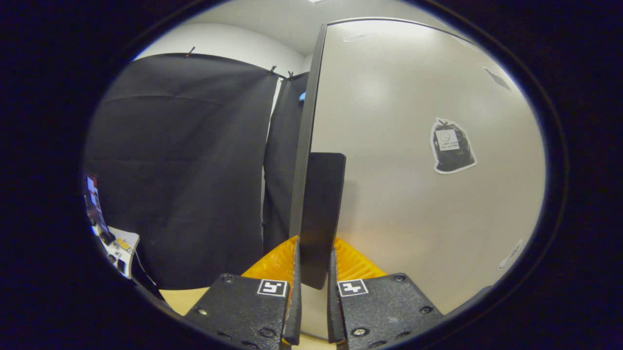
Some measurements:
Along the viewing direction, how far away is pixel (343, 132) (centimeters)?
~14.8 cm

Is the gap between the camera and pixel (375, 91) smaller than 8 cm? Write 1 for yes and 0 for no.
0

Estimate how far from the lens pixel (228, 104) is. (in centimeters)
~73.0 cm

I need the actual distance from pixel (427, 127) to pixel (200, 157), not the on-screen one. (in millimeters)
~938 mm

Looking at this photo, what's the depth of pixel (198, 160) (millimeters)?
~692 mm

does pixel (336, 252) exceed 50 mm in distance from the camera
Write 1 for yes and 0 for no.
1

